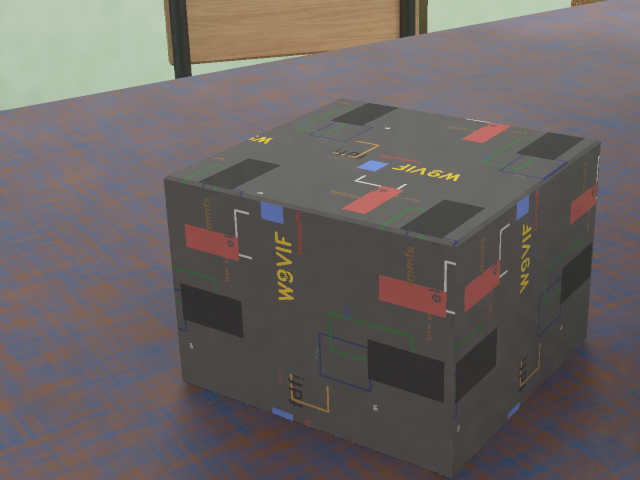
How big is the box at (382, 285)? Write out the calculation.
True span: about 12.1 cm
Edge pixels: (170, 251), (587, 319)
Apparent span = sqrt((587 - 170)^2 + (319 - 251)^2) = 423 px
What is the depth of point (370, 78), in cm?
59.4
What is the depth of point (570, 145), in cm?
29.4
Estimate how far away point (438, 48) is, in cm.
65.1
